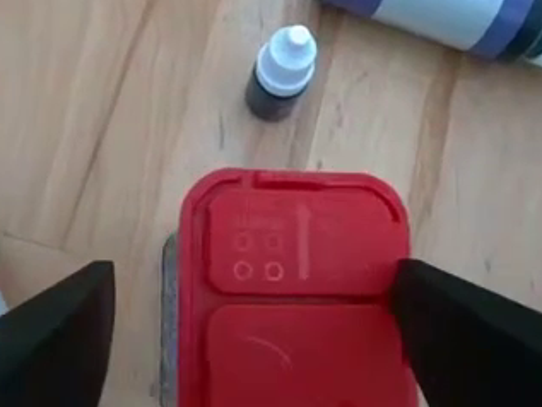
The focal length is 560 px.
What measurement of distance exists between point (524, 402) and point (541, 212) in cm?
15.1

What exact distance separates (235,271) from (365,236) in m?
0.026

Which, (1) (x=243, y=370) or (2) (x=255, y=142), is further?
(2) (x=255, y=142)

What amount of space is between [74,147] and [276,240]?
0.106 m

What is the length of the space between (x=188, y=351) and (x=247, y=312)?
1.3cm

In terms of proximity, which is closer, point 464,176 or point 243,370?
point 243,370

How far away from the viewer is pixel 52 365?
0.070 meters

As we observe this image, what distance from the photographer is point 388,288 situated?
0.108m

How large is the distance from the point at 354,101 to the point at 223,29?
55 mm

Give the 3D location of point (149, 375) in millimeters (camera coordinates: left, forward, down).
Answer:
(39, 174, 55)

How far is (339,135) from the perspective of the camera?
7.93 inches

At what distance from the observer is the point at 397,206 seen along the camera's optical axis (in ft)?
0.363

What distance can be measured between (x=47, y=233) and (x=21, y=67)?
6.0 centimetres

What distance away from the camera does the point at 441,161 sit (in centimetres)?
20.7

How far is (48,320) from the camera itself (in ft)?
0.240

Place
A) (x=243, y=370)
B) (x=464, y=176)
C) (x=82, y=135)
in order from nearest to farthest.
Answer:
1. (x=243, y=370)
2. (x=82, y=135)
3. (x=464, y=176)

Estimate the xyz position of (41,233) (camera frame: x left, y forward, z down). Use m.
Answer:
(0.076, 0.175, 0.010)

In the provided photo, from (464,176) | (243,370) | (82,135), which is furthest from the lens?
(464,176)

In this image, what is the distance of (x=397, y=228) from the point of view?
4.32 inches

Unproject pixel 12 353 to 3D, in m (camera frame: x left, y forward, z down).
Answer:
(0.031, 0.064, 0.018)

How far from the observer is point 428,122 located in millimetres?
209

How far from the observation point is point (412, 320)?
0.333 feet

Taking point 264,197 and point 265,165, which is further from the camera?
point 265,165
